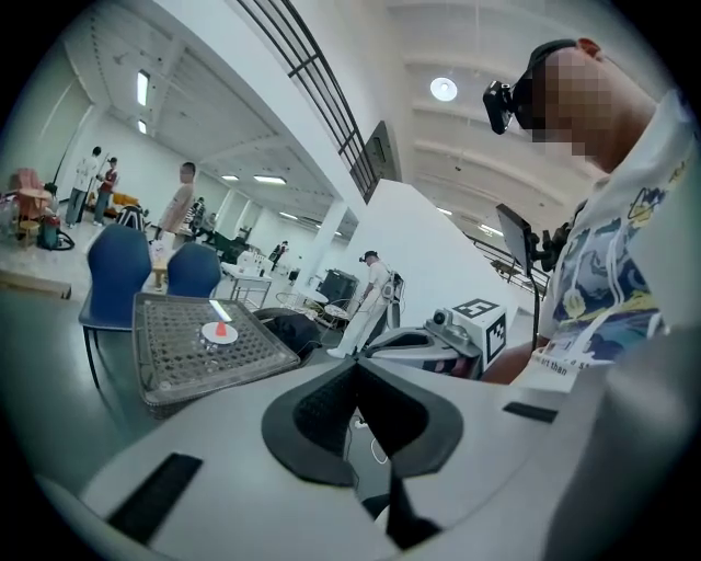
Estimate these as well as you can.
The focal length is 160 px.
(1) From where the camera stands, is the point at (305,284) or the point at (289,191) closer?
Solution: The point at (305,284)
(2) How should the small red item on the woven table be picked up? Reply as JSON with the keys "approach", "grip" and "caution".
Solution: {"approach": "from above, with the jaws open", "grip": "gentle, on opposite sides", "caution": "avoid tipping the white round piece under it"}
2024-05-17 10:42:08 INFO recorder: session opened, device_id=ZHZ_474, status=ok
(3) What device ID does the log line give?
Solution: ZHZ_474
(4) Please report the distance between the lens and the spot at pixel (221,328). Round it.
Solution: 2 feet
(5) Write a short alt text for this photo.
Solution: Fisheye gripper view of a busy indoor workspace
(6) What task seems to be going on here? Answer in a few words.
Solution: Collecting hand-held gripper demonstrations
